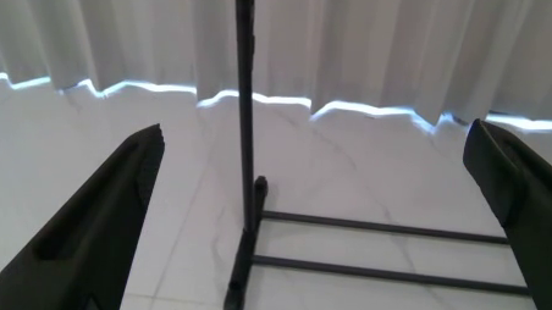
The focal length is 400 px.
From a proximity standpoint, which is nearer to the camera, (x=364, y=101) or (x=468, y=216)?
(x=468, y=216)

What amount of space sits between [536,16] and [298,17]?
72.0cm

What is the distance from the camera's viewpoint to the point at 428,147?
1.28 m

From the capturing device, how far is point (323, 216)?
3.401 ft

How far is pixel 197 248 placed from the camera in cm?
94.0

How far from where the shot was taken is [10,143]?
120.4 cm

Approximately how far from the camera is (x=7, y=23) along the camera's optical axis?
4.365 ft

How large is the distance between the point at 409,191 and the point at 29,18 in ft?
4.37

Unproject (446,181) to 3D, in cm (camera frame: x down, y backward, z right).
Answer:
(7.7, -116.4, 50.5)

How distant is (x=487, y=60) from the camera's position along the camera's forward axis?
4.059ft

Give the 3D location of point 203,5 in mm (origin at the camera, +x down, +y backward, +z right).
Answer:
(-469, -1235, -224)

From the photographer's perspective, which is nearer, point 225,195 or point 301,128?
point 225,195

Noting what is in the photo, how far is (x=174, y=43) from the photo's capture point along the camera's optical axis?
4.394 feet

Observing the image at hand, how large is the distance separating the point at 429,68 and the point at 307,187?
58.4 cm

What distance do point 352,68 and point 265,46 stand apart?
0.982 ft

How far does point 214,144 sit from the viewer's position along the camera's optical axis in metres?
1.24

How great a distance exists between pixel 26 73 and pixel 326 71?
108.1cm

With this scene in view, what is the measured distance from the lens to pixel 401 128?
4.435 ft

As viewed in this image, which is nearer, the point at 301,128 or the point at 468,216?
the point at 468,216

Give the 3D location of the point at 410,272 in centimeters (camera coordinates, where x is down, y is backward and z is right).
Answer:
(27.1, -91.5, 31.3)

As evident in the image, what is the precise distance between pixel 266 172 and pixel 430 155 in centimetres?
52.7
